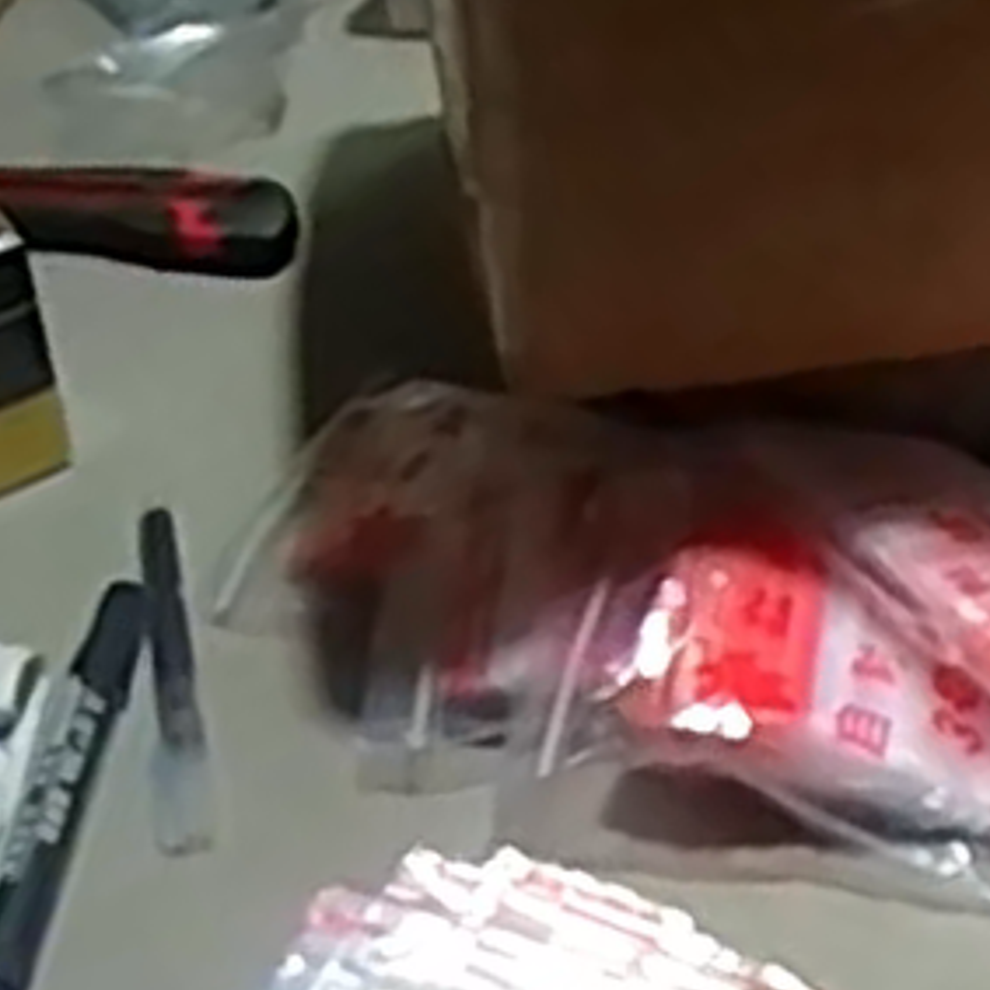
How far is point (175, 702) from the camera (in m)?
0.587
